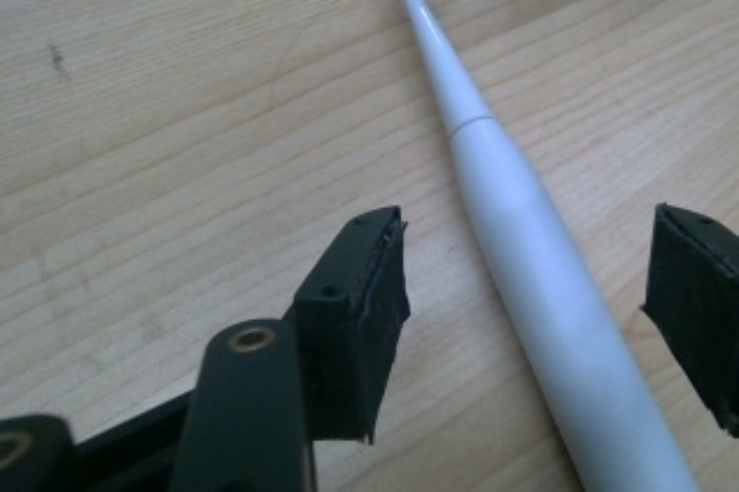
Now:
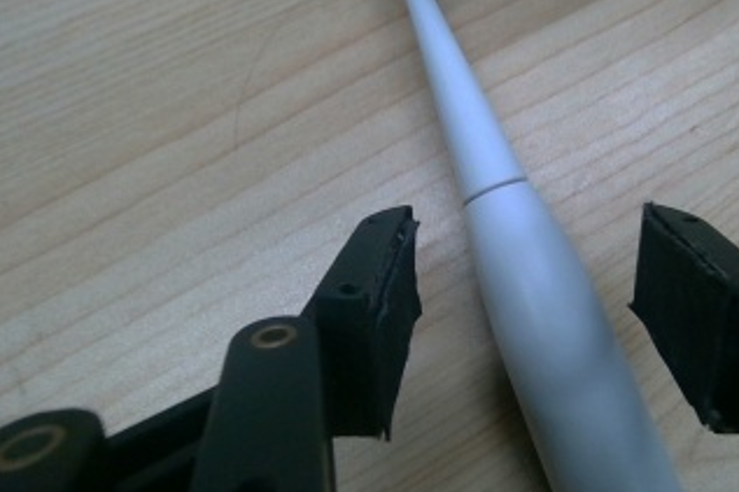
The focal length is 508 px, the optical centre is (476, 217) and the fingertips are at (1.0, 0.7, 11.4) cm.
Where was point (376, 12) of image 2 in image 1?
[381, 19]
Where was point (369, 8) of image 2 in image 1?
[376, 16]
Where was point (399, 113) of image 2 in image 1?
[399, 86]
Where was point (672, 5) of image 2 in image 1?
[599, 20]
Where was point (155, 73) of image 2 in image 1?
[207, 57]
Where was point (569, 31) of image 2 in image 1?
[524, 35]
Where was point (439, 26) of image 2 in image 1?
[432, 25]
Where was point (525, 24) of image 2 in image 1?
[492, 29]
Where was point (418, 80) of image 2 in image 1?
[414, 64]
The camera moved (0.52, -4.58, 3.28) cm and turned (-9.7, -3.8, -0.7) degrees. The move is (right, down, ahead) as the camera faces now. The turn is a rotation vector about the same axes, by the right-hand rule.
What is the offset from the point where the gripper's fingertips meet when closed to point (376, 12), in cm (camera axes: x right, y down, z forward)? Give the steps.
Same point in image 1: (381, 19)
Lens distortion: small
With the camera's turn undone = (381, 19) rotated by (9.7, 3.8, 0.7) degrees = (412, -86)
Shift in y = -86 - 12 = -98 px
Pixels from centre = -86 - 217 = -303 px
Depth = (focal length · move down - pixels from centre · move ahead) / shift = (508 · (-4.58) - (-303) · 3.28) / (-98) = (-2326.64 - (-993.84)) / (-98) = -1332.8 / (-98) = 13.6 cm
Right of the camera = (x - centre x) · depth / focal length = (376 - 476) · 13.6 / 508 = -2.7 cm
Down from the camera = (y - centre y) · depth / focal length = (12 - 217) · 13.6 / 508 = -5.5 cm
From the fingertips = (right, down, depth) - fingertips = (-2.7, -5.5, 13.6) - (1.0, 0.7, 11.4) = (-3.7, -6.2, 2.2) cm
Would closing now pinch that exact spot? no
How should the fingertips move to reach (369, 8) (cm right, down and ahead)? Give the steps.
Same point in image 1: (376, 16)
Lens distortion: small
With the camera's turn undone = (376, 16) rotated by (9.7, 3.8, 0.7) degrees = (407, -90)
Shift in y = -90 - 8 = -98 px
Pixels from centre = -90 - 217 = -307 px
Depth = (focal length · move down - pixels from centre · move ahead) / shift = (508 · (-4.58) - (-307) · 3.28) / (-98) = (-2326.64 - (-1006.96)) / (-98) = -1319.68 / (-98) = 13.5 cm
Right of the camera = (x - centre x) · depth / focal length = (369 - 476) · 13.5 / 508 = -2.8 cm
Down from the camera = (y - centre y) · depth / focal length = (8 - 217) · 13.5 / 508 = -5.6 cm
From the fingertips = (right, down, depth) - fingertips = (-2.8, -5.6, 13.5) - (1.0, 0.7, 11.4) = (-3.8, -6.3, 2.1) cm
Would closing now pinch that exact spot? no
